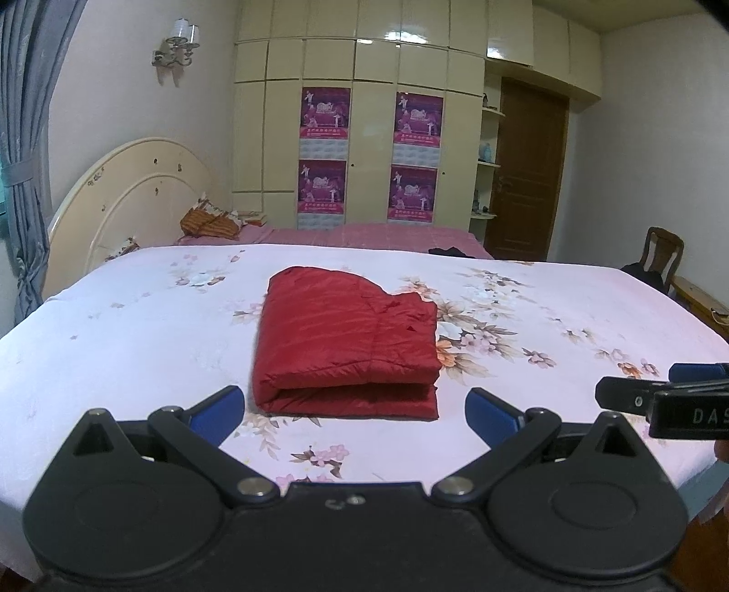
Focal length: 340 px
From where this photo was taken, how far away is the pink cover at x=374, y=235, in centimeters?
209.8 centimeters, roughly.
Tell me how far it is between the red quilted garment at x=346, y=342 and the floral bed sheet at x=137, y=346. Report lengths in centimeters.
34.8 centimeters or so.
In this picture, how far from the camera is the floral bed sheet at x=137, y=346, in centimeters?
Around 45.9 centimeters.
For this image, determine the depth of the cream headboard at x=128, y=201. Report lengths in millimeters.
1201 millimeters, roughly.
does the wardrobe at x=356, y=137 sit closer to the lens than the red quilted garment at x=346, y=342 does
no
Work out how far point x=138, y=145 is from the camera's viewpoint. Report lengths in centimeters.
Close to 119.3 centimeters.
